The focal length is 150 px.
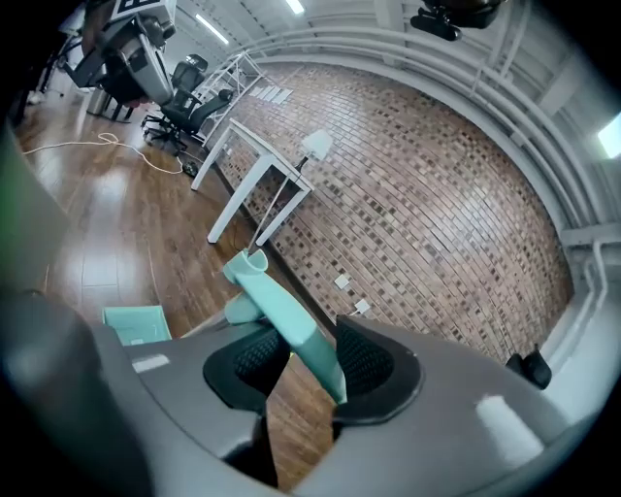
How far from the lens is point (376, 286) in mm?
1070

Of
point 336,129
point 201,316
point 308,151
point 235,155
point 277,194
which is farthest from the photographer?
point 235,155

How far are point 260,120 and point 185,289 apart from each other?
227.0cm

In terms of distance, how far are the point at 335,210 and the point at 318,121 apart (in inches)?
41.08

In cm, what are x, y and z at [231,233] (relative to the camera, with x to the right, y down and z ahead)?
(-72.5, -11.5, 122.1)

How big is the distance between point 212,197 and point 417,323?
7.465 feet

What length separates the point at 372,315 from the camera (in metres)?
1.069

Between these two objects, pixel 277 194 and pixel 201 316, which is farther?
pixel 277 194

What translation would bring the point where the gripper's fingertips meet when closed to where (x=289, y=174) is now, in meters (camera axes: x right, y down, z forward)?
(-0.151, -0.552, 0.849)

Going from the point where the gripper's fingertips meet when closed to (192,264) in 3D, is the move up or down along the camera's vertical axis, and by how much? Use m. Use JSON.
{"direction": "down", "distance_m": 0.053}

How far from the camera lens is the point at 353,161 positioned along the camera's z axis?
1.165 m

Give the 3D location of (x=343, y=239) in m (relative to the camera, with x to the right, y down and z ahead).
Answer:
(0.249, -0.057, 1.184)

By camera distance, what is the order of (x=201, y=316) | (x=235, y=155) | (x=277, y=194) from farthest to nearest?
(x=235, y=155) → (x=277, y=194) → (x=201, y=316)

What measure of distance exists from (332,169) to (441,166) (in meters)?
0.937

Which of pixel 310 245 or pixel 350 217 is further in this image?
pixel 310 245

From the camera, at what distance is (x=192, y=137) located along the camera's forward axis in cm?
206.3

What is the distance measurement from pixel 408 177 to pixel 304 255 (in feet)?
3.623

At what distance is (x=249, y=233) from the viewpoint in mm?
1452

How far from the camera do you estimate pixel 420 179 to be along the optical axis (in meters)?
0.957

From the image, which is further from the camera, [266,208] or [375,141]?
[266,208]

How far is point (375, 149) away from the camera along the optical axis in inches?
43.10

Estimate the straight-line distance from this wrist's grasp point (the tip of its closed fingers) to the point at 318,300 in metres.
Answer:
1.210

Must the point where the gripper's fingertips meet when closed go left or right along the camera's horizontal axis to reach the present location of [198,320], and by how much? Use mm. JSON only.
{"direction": "left", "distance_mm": 515}

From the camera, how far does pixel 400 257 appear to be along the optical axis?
1.014 metres

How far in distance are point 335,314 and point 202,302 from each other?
0.982 meters

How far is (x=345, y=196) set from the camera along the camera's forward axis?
1.185 metres

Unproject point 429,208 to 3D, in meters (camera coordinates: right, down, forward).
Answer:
(0.891, -0.290, 0.934)
